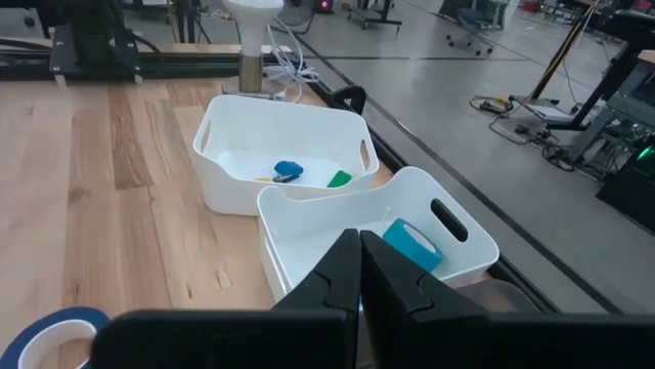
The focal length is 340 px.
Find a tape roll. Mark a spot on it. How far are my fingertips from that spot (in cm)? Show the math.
Where the fingertips would meet: pixel (360, 243), depth ≈ 10.9 cm
Tape roll: pixel (401, 236), depth ≈ 34.0 cm
Ahead = object depth - fingertip depth = 34.0 - 10.9 = 23.1 cm
Right of the fingertips ≈ 6.4 cm
Down from the fingertips ≈ 3.2 cm
Straight-line distance = √(ahead² + right² + down²) = √(23.1² + 6.4² + 3.2²) = 24.2 cm
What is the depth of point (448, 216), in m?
0.35
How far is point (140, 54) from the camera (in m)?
0.61
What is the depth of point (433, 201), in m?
0.37
